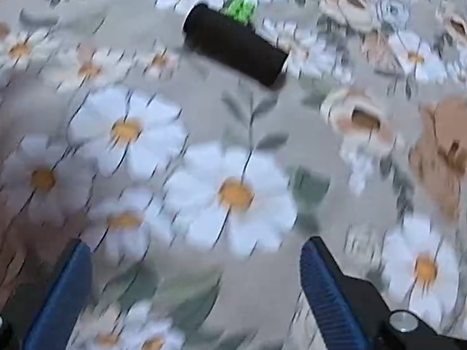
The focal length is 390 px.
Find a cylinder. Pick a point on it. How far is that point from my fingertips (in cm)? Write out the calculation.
Where the fingertips would meet: at (197, 258), depth ≈ 12.9 cm
Cylinder: at (236, 44), depth ≈ 29.1 cm
Ahead = object depth - fingertip depth = 29.1 - 12.9 = 16.2 cm
Right of the fingertips ≈ 3.1 cm
Down from the fingertips ≈ -11.9 cm
Total distance = √(ahead² + right² + down²) = √(16.2² + 3.1² + (-11.9)²) = 20.3 cm
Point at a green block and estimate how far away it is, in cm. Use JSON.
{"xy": [241, 7], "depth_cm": 33.5}
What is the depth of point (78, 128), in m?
0.25
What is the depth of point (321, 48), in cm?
34.2
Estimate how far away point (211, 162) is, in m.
0.25
